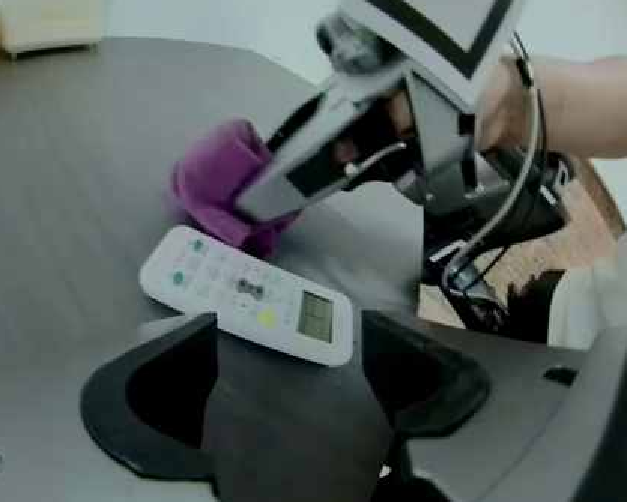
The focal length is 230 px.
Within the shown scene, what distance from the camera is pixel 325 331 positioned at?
0.14 metres

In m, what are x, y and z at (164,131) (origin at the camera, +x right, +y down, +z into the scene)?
(-0.156, -0.122, 0.184)

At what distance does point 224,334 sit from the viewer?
12.3 centimetres

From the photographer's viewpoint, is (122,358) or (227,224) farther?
(227,224)

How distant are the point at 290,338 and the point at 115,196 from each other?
157 millimetres

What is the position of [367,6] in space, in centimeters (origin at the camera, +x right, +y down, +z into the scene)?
(2.9, -10.5, 6.4)

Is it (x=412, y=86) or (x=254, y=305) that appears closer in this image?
(x=412, y=86)

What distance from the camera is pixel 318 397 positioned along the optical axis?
0.13 meters

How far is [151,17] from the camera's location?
11.35 inches

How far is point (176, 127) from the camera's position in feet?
0.65

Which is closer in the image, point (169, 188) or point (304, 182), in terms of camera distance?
point (304, 182)

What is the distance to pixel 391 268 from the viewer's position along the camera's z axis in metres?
0.24

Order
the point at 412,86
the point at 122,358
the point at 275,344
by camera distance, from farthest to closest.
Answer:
the point at 275,344, the point at 412,86, the point at 122,358

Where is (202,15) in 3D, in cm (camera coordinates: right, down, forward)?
(-31.6, -68.6, 39.2)

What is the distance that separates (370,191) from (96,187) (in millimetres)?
319

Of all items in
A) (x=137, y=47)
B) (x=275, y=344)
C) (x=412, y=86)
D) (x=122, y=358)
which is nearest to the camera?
(x=122, y=358)

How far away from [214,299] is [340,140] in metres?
0.11

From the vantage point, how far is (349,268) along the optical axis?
20.6 cm

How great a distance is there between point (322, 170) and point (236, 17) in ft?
2.83

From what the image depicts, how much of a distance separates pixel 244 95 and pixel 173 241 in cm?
34.9

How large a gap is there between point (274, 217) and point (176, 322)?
9.7cm

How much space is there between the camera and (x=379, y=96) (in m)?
0.10

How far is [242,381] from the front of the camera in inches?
4.53
